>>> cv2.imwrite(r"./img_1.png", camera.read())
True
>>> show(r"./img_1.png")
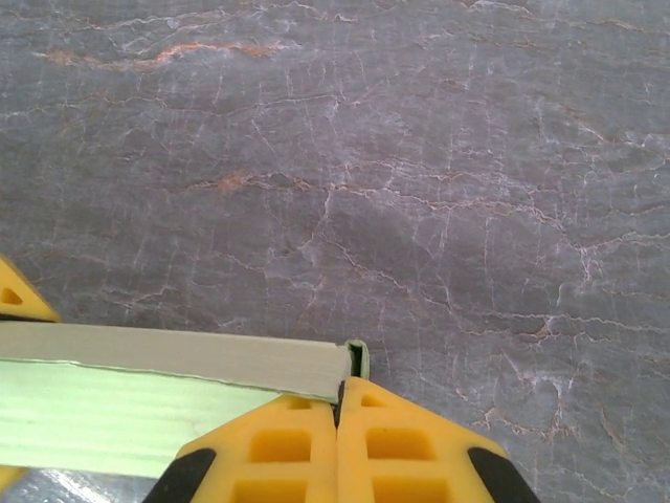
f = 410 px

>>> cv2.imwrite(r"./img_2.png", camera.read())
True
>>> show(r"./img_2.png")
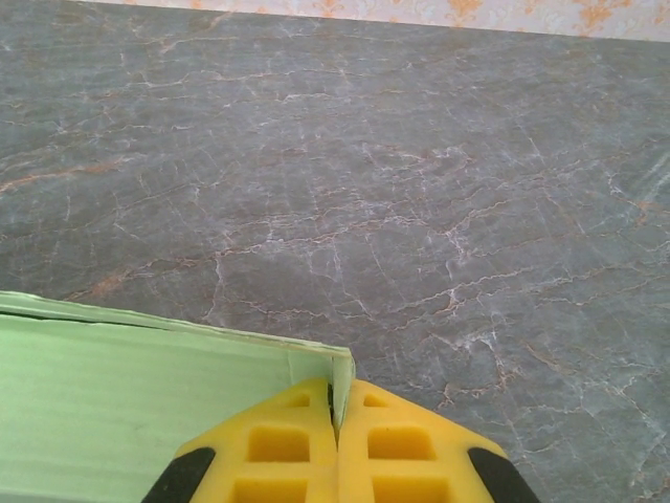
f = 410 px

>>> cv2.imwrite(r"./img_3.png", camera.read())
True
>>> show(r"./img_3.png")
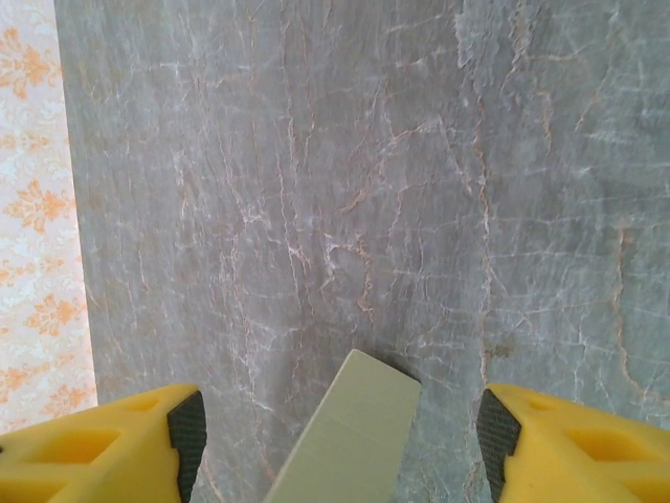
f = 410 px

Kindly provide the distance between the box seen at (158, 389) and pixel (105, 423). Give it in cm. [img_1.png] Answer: About 2.0 cm.
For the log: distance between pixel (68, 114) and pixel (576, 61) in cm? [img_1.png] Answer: Roughly 33.7 cm.
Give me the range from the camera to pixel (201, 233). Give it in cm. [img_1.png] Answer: I'd estimate 24.2 cm.
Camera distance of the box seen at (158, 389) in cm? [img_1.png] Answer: I'd estimate 11.1 cm.
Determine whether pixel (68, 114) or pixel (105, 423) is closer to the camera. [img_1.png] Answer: Pixel (105, 423) is closest.
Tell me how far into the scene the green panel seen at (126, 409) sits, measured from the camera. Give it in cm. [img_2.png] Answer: Around 11.1 cm.
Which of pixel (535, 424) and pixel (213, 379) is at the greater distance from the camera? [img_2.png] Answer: Pixel (535, 424) is the farther one.
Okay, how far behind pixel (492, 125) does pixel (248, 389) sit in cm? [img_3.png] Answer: Estimated 15.8 cm.
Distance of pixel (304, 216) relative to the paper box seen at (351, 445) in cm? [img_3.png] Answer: It comes to 12.6 cm.
